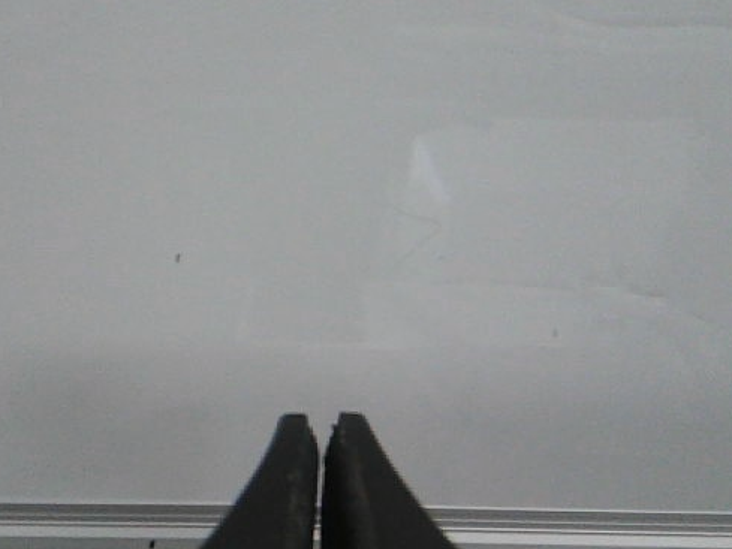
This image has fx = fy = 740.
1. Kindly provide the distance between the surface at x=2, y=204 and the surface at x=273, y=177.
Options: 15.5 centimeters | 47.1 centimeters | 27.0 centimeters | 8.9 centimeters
8.9 centimeters
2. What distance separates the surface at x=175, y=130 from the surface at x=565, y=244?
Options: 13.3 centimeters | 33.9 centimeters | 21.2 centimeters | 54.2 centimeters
13.3 centimeters
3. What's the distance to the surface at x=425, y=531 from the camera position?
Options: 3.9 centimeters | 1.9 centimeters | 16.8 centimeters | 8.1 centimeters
8.1 centimeters
